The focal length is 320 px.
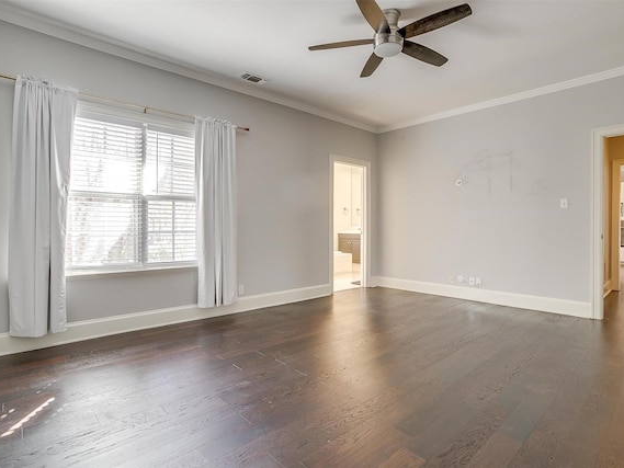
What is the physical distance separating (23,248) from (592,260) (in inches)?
237

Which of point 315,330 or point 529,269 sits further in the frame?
point 529,269

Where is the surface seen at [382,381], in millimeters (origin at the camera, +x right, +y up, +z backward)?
(515, -1084, -2368)

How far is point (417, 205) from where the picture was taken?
224 inches

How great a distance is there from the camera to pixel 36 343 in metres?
3.03

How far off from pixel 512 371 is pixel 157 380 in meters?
2.73

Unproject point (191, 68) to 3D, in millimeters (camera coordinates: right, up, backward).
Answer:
(-1423, 1958, -3873)

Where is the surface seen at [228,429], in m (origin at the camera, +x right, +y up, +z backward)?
(-0.47, -1.09, -1.83)

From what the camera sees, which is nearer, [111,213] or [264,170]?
[111,213]

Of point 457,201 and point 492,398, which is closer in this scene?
point 492,398

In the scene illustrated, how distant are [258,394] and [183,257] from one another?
2238mm

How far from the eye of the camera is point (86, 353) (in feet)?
9.65

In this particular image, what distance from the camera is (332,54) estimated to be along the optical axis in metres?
3.48

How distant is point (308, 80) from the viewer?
13.6 feet

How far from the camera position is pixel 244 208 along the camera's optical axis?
4.40m

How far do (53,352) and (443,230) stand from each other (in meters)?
5.21

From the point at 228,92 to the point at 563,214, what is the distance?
461 centimetres

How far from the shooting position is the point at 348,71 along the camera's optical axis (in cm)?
388

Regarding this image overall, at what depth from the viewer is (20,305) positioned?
2.90 m

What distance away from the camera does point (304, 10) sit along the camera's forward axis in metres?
2.77

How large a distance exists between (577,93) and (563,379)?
11.8 feet

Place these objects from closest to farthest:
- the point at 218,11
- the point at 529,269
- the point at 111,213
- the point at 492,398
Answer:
the point at 492,398 → the point at 218,11 → the point at 111,213 → the point at 529,269

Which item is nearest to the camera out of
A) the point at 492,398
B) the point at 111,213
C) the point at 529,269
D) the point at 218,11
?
the point at 492,398
